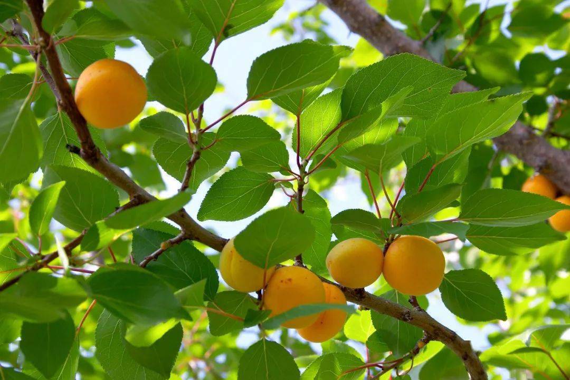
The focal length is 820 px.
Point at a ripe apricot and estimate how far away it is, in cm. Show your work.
Position in the image: (110, 93)
Edges: (75, 94), (146, 93)
Span in the image = √((146 - 75)² + (94 - 93)²) = 71 px
Real span ≈ 4.1 cm
Distance from the camera = focal length · real span / span in the image = 820 · 4.1 / 71 = 47.4 cm
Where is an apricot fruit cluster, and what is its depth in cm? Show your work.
Position in the image: (396, 264)
Edges: (326, 261), (444, 266)
Span in the image = √((444 - 326)² + (266 - 261)²) = 118 px
Real span ≈ 7.7 cm
Distance from the camera = focal length · real span / span in the image = 820 · 7.7 / 118 = 53.5 cm
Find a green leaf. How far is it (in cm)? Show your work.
Position in the image: (396, 80)
Edges: (343, 93), (464, 75)
Span in the image = √((464 - 343)² + (93 - 75)²) = 122 px
Real span ≈ 8.2 cm
Distance from the camera = focal length · real span / span in the image = 820 · 8.2 / 122 = 55.1 cm
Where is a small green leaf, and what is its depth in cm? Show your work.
Position in the image: (134, 294)
Edges: (89, 277), (185, 313)
Span in the image = √((185 - 89)² + (313 - 277)²) = 103 px
Real span ≈ 5.7 cm
Distance from the camera = focal length · real span / span in the image = 820 · 5.7 / 103 = 45.4 cm
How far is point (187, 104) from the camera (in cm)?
50.2
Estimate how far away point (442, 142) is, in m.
0.534
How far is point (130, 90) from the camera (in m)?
0.477
